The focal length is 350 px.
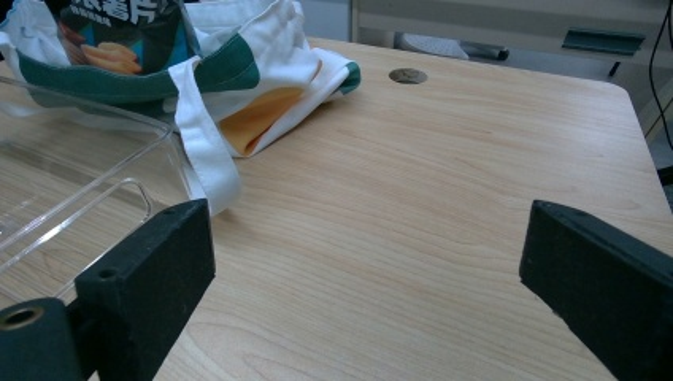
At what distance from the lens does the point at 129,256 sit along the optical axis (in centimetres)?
6.5

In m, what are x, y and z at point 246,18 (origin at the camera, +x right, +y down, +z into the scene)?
(-0.106, -0.204, 0.407)

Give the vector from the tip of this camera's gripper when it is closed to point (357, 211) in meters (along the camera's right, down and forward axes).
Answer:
(0.008, 0.010, 0.148)

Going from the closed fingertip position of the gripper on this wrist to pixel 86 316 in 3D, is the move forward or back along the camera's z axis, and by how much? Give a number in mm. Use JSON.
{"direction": "back", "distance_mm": 53}

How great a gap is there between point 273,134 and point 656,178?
33.2 centimetres

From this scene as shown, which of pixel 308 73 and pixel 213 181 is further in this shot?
pixel 308 73

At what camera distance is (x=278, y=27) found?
29.3 cm

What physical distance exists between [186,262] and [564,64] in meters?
2.200

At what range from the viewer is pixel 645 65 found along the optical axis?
3.985 feet

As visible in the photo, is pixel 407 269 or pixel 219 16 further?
pixel 219 16

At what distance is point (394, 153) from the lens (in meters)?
0.317

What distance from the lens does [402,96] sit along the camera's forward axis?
401 mm

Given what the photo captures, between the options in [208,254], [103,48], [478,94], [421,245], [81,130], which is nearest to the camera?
[208,254]

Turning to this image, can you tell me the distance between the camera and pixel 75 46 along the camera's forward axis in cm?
29.6

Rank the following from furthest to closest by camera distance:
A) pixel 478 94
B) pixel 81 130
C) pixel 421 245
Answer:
pixel 478 94 > pixel 81 130 > pixel 421 245

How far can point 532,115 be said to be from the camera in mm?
366

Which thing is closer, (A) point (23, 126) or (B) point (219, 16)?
(A) point (23, 126)

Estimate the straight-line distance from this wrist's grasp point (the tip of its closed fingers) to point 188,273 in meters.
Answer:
0.055

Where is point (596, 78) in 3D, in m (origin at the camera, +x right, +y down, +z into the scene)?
(1.306, -0.560, 1.718)

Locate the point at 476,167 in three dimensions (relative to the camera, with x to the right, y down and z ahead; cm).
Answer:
(12.3, -2.0, 29.9)

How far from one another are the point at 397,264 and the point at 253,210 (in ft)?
0.378

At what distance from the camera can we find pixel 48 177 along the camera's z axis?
0.981 feet

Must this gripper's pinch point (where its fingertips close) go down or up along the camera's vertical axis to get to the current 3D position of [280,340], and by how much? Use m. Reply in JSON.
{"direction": "down", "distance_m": 0.076}

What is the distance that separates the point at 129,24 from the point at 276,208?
0.616ft

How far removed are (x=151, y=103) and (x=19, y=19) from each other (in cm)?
16.3

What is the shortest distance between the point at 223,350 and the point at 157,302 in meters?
0.134

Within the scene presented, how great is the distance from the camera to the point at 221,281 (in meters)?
0.215
